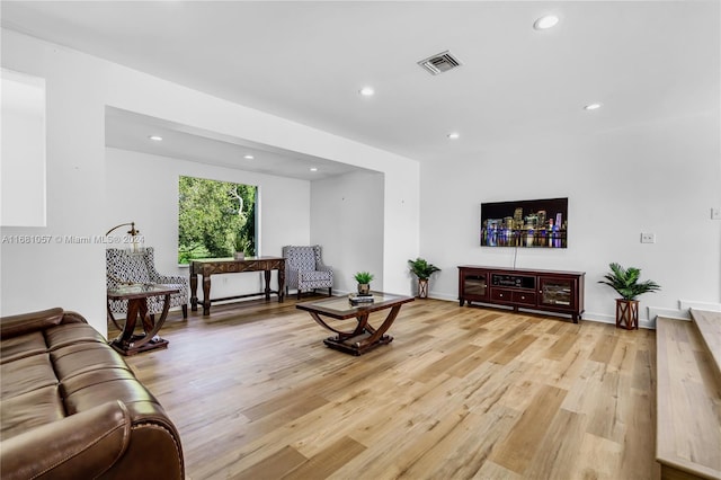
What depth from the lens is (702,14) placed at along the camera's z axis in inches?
85.9

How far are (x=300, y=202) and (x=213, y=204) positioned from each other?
176 cm

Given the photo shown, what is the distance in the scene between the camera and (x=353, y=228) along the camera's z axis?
6402 mm

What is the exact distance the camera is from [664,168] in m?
4.19

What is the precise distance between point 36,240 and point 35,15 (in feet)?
4.94

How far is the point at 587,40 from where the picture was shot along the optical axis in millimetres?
2469

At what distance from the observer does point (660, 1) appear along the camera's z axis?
208 centimetres

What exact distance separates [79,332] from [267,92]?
2524 millimetres

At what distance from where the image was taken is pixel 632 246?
14.4ft

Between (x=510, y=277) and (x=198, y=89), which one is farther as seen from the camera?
(x=510, y=277)

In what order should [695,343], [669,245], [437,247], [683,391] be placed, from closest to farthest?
[683,391], [695,343], [669,245], [437,247]

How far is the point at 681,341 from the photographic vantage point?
3.27 m

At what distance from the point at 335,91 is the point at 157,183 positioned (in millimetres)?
3493

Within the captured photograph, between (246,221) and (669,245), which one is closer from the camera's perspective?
(669,245)

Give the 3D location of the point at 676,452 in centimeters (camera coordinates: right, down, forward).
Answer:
(145, 97, 158)

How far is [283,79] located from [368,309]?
7.32 feet

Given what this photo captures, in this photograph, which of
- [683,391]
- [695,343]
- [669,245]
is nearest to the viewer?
[683,391]

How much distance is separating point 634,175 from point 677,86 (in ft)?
4.67

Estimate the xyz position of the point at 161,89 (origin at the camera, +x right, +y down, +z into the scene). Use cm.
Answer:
(-179, -135, 310)

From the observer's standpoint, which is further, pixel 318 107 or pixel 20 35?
pixel 318 107

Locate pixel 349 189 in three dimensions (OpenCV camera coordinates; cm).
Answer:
(-20, -94, 648)

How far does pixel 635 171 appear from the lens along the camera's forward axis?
4367 millimetres

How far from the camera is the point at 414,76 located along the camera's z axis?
3035 millimetres
